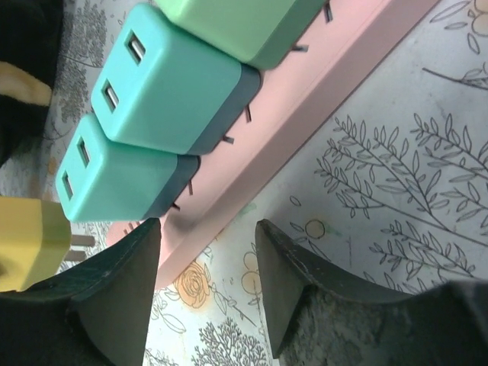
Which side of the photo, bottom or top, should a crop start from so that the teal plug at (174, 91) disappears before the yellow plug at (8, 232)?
Top
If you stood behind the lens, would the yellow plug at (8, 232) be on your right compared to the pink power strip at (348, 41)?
No
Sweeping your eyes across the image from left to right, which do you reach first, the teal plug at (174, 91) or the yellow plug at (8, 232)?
The yellow plug
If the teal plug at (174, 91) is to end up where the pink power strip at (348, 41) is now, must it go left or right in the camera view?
Right
